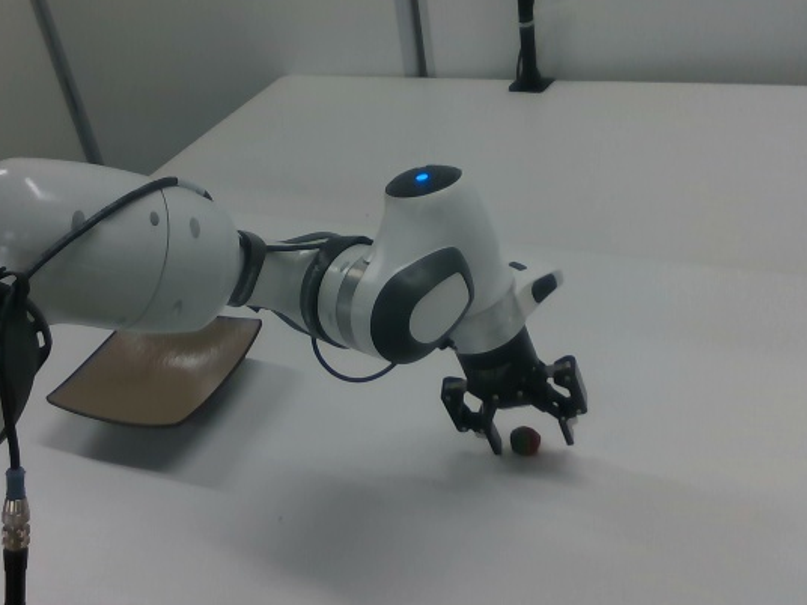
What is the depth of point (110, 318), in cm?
60.6
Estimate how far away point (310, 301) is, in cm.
81.5
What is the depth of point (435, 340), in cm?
77.6
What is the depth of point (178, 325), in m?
0.629
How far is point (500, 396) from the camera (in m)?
0.927
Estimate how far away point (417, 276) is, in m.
0.761
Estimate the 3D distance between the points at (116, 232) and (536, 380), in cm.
49.4
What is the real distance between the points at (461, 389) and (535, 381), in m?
0.078
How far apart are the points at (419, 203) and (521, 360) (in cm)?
21.0
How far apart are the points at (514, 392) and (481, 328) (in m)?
0.119
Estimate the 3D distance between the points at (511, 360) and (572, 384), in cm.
7.8
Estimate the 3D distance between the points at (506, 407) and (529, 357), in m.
0.077
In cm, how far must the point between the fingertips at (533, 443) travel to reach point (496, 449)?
4.1
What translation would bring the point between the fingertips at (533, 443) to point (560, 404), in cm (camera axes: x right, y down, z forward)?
2.0, -4.8, -3.9
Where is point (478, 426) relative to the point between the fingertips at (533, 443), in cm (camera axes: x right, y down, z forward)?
-6.3, -2.1, -1.7
